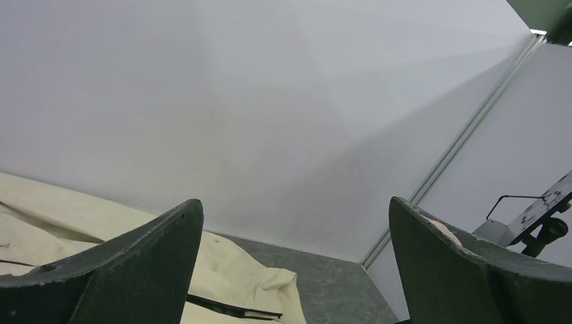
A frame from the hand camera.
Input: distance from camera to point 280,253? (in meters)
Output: About 0.975m from the camera.
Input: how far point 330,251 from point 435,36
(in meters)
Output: roughly 0.748m
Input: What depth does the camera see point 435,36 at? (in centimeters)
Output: Around 85.6cm.
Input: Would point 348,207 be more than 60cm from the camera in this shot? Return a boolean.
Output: true
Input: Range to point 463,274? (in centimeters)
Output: Its depth is about 7.9cm.
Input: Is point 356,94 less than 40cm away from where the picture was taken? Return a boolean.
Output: false
